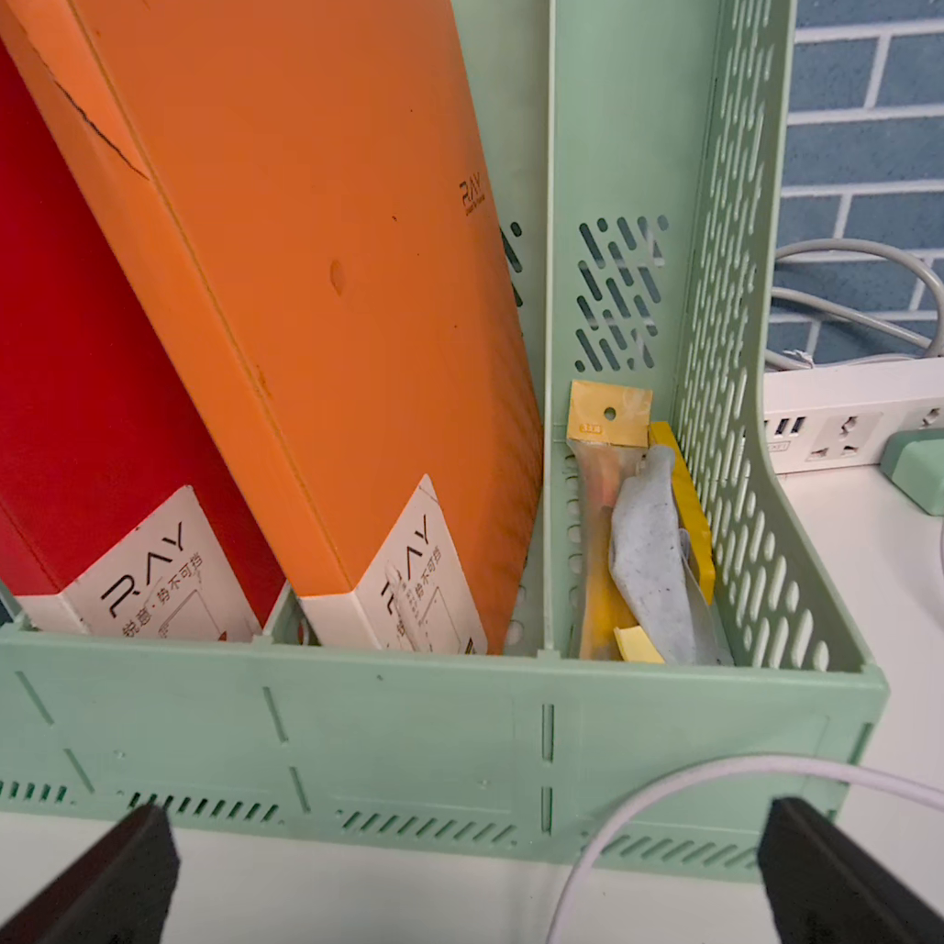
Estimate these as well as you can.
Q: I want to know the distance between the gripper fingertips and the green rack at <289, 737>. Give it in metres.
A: Something like 0.11m.
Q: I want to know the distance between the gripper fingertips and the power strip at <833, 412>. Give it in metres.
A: Something like 0.33m.
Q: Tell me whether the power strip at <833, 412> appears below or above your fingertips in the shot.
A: The power strip at <833, 412> appears above the fingertips in the shot.
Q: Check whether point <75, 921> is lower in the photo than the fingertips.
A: Yes.
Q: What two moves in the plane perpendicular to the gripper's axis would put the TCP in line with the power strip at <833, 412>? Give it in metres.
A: You'd move 0.20m to the right and 0.04m down.
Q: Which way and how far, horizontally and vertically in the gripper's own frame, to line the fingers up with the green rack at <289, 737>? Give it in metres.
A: The gripper should go 0.05m to the left and 0.06m down.
